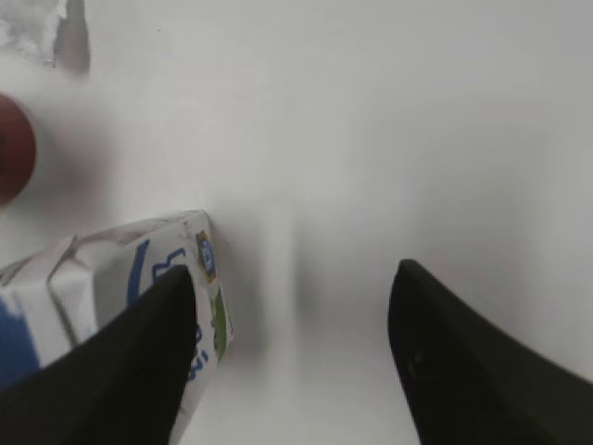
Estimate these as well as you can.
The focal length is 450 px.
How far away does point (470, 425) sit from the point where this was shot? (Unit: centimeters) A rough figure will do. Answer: ~7cm
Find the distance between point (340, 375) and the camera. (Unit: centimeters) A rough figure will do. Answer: ~21cm
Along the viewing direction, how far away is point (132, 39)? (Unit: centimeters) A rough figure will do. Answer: ~21cm
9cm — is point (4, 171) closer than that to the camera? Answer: no
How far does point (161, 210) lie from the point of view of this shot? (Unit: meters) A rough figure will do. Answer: ~0.21m
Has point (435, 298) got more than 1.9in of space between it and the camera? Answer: yes
